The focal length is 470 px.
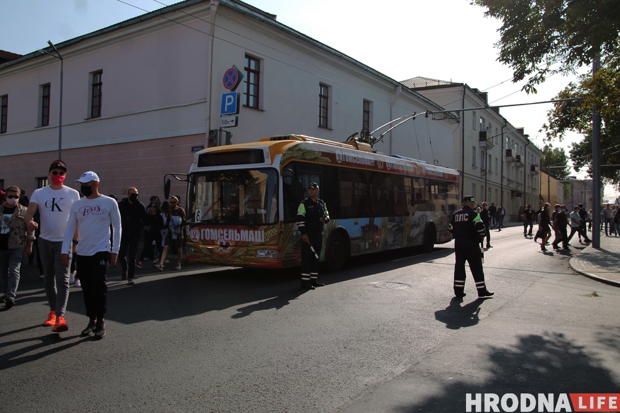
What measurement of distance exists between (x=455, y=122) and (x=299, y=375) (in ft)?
122

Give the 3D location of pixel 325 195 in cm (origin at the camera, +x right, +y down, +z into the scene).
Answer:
(33, -24, 1004)

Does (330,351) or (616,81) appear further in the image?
(616,81)

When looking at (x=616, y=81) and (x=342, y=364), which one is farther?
(x=616, y=81)

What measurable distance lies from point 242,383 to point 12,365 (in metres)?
2.15

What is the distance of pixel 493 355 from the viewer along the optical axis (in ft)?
15.2

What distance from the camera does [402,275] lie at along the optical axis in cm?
991

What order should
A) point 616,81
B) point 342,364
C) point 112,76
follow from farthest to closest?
1. point 112,76
2. point 616,81
3. point 342,364

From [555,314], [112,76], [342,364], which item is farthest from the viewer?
[112,76]

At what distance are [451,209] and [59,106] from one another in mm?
17603

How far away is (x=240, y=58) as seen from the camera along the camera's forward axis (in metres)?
17.0

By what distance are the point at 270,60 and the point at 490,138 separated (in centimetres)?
3248

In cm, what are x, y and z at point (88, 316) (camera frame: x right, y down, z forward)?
(-249, 124, 527)

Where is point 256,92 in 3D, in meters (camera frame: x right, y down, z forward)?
(-2.05, -4.33, 17.81)

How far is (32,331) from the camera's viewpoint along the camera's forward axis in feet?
17.7

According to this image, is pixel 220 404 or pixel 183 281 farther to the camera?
pixel 183 281

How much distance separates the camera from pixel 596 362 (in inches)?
176

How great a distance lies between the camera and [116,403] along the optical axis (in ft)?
11.2

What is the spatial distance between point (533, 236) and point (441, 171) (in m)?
12.8

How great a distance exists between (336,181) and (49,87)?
1789 cm

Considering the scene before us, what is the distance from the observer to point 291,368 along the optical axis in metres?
4.20

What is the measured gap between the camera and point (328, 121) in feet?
71.8

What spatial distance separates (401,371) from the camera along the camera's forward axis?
4.17m
